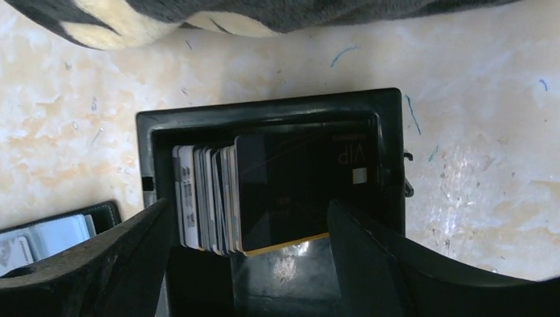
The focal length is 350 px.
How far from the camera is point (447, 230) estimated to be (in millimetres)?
211

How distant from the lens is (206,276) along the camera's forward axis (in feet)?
0.676

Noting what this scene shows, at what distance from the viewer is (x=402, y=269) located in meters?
0.079

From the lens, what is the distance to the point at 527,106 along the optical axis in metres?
0.195

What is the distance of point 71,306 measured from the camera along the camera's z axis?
0.065 meters

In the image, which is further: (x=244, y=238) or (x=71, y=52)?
(x=71, y=52)

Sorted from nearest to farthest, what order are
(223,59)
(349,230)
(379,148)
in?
(349,230)
(379,148)
(223,59)

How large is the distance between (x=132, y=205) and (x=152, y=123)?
0.124 metres

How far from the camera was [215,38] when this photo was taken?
0.230 meters

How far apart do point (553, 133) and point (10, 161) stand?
1.278 feet

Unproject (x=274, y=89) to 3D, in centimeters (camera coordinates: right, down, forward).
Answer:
(-0.4, -4.5, 22.5)

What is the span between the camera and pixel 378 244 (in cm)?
9.5

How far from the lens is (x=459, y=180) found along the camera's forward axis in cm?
20.6

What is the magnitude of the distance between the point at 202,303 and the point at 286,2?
0.169m

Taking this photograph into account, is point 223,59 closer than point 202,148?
No

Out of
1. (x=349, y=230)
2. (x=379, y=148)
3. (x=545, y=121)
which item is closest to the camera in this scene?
(x=349, y=230)

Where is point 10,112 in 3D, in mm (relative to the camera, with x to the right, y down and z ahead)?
(-228, -39, 278)

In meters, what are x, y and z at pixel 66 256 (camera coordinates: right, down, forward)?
(-0.053, 0.024, 0.083)

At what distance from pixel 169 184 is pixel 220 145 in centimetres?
3.3

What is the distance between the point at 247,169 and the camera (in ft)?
0.488

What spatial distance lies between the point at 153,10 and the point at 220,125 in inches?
2.32

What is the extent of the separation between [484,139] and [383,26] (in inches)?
3.41

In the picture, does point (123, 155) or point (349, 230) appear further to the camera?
point (123, 155)
